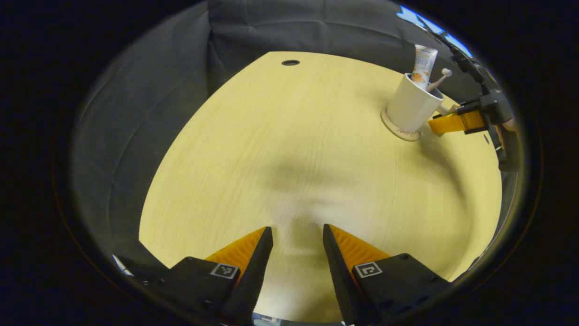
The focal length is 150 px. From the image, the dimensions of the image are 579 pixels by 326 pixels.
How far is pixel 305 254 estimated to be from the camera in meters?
0.147

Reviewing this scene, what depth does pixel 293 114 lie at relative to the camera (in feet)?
0.806

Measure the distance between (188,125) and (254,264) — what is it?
0.333 meters

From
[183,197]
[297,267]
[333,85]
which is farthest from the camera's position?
[333,85]

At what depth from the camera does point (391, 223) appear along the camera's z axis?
0.149 meters

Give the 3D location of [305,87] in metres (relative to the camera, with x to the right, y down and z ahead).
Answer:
(0.032, -0.181, 0.282)

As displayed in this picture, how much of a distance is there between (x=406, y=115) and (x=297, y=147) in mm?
192

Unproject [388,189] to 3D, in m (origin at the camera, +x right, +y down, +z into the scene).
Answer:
(0.136, 0.041, 0.171)

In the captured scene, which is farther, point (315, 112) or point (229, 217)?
point (315, 112)

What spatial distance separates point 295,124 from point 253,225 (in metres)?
0.180

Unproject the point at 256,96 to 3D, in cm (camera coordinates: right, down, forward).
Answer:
(-6.8, -15.8, 28.2)

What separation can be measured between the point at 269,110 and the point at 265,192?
165 mm

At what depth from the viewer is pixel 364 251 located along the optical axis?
3.29 inches

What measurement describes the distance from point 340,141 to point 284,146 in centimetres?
8.4

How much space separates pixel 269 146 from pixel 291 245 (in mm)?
155

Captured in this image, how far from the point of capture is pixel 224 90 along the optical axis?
1.038 ft

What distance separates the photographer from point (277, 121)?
0.242 meters

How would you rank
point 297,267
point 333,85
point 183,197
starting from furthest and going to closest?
1. point 333,85
2. point 183,197
3. point 297,267

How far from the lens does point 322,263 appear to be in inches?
5.48

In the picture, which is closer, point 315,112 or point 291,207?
point 291,207

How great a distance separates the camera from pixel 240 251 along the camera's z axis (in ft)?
0.302

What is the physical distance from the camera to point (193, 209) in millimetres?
183

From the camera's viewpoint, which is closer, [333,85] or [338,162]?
[338,162]
